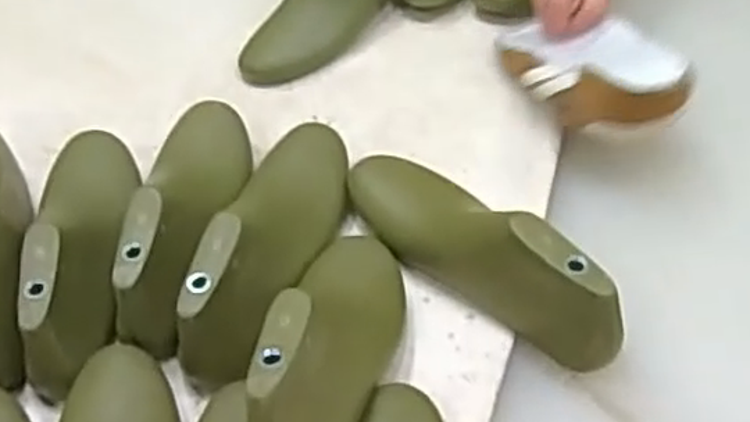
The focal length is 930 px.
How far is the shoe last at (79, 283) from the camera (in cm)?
74.6
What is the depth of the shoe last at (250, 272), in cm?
73.7
